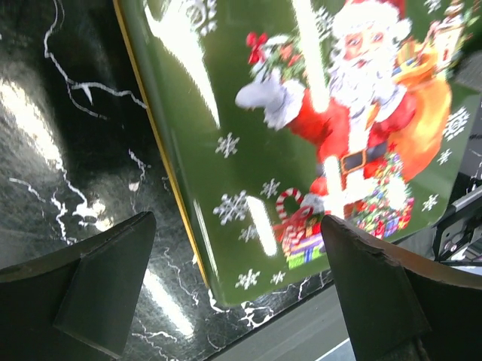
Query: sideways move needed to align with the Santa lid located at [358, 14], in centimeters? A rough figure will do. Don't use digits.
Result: right by four centimetres
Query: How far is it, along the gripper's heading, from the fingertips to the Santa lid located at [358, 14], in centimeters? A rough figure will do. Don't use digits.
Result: four centimetres
